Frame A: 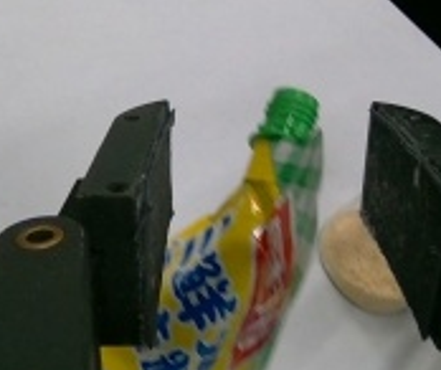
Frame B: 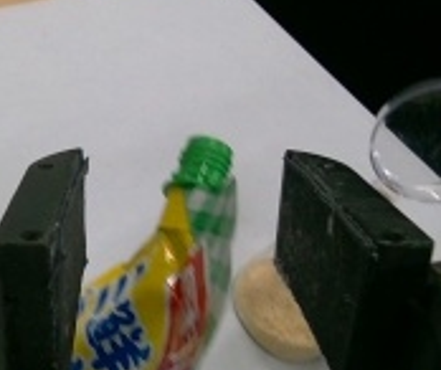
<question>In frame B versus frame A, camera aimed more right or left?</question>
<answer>right</answer>
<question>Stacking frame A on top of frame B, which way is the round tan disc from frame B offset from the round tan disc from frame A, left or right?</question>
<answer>left</answer>
